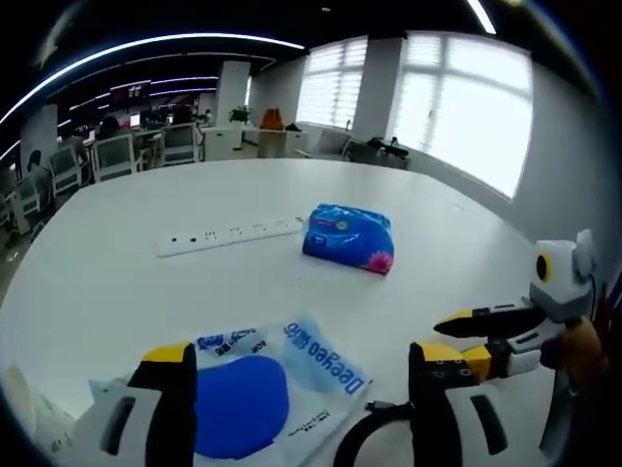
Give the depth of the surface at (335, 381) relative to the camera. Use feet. 0.4
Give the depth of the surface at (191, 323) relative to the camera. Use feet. 0.6
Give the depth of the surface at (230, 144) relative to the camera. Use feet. 9.9
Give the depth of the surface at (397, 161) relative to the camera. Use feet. 6.9
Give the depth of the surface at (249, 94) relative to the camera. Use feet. 18.9
